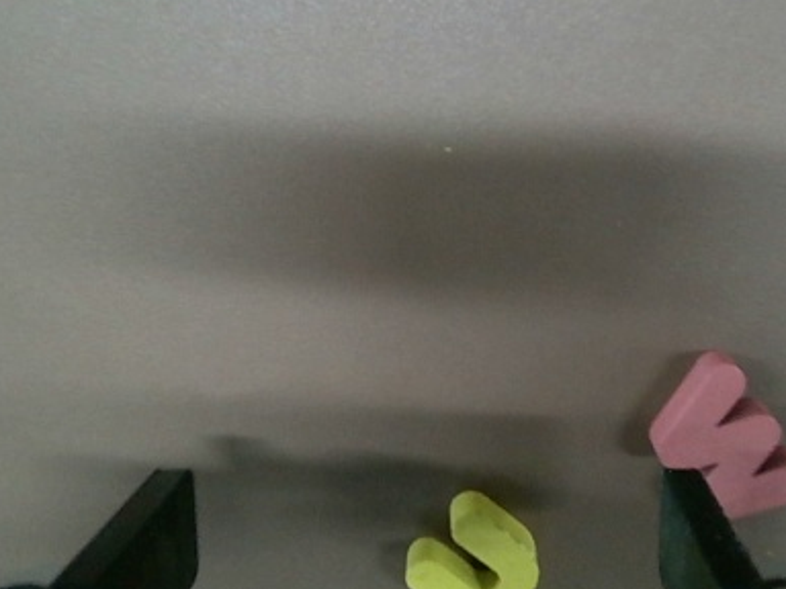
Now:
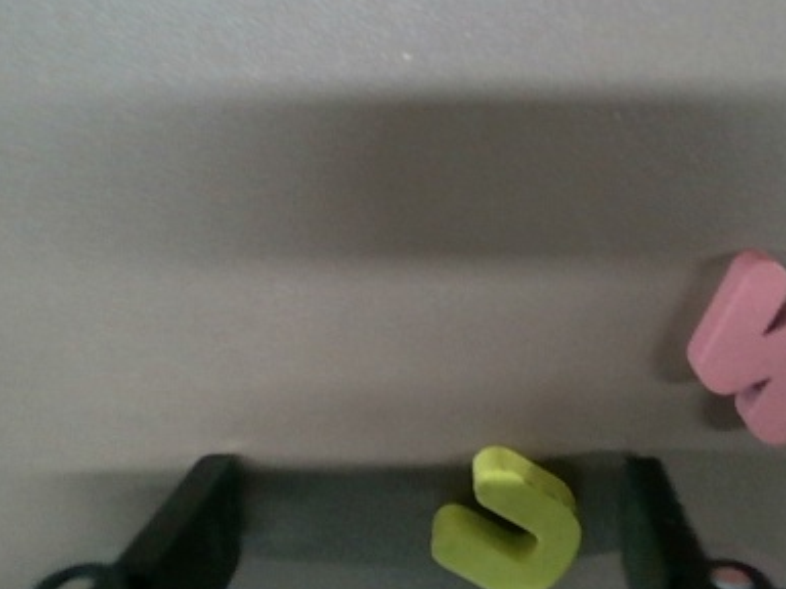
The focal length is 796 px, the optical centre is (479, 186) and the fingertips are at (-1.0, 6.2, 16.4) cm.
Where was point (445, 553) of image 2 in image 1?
[416, 580]
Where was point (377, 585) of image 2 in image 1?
out of view
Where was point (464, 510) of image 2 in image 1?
[438, 544]
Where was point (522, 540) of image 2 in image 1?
[486, 577]
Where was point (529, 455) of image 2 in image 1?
[501, 502]
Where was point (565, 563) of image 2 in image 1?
out of view
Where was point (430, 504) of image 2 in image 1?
[409, 534]
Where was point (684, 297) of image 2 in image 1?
[653, 385]
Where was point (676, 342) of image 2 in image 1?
[640, 423]
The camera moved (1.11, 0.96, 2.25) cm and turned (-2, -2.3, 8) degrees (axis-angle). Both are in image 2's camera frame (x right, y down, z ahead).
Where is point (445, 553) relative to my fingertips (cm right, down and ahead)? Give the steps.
In image 1: (416, 580)
Lens distortion: small
With the camera's turn undone = (416, 580) rotated by (2, 2.3, -8) degrees = (501, 548)
Disparity in x = 501 - 445 = 56 px
Pixels from centre = 501 - 479 = 22 px
Depth = (focal length * move right - pixels from centre * move ahead) / disparity = (796 * 1.11 - 22 * 2.25) / 56 = (883.56 - 49.5) / 56 = 834.06 / 56 = 14.9 cm
Right of the camera = (x - centre x) * depth / focal length = (445 - 479) * 14.9 / 796 = -0.6 cm
Down from the camera = (y - centre y) * depth / focal length = (553 - 186) * 14.9 / 796 = 6.9 cm
Offset = (right, down, depth) - fingertips = (-0.6, 6.9, 14.9) - (-1.0, 6.2, 16.4) = (0.4, 0.7, -1.5) cm
Between the fingers? yes
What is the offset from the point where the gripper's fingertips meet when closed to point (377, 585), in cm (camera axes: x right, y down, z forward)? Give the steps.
In image 1: out of view, so can't triangulate
Depth by eye ≈ 15.5 cm
Right of the camera = (x - centre x) * depth / focal length = (377 - 479) * 15.5 / 796 = -2.0 cm
Down from the camera = (y - centre y) * depth / focal length = (585 - 186) * 15.5 / 796 = 7.8 cm
Offset = (right, down, depth) - fingertips = (-2.0, 7.8, 15.5) - (-1.0, 6.2, 16.4) = (-1.0, 1.6, -0.9) cm
Between the fingers? maybe
